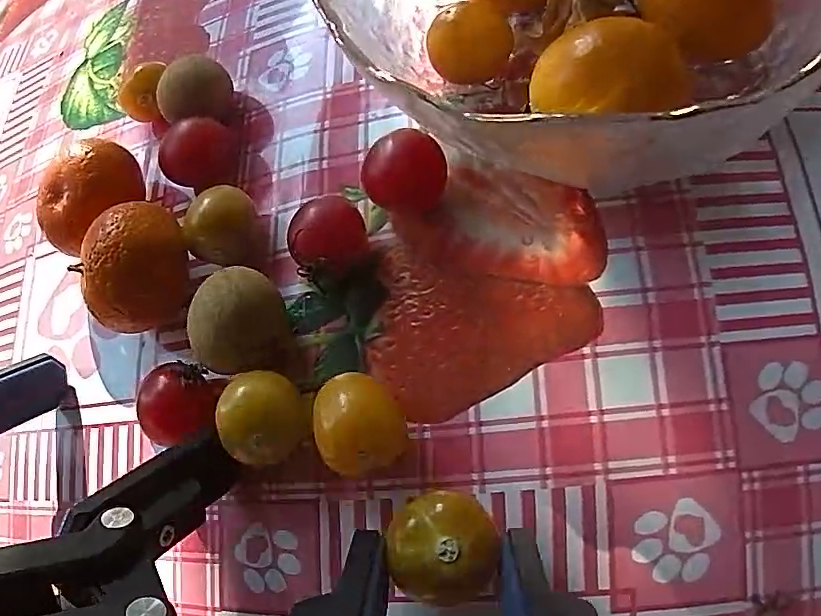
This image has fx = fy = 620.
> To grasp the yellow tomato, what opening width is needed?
2.2 cm
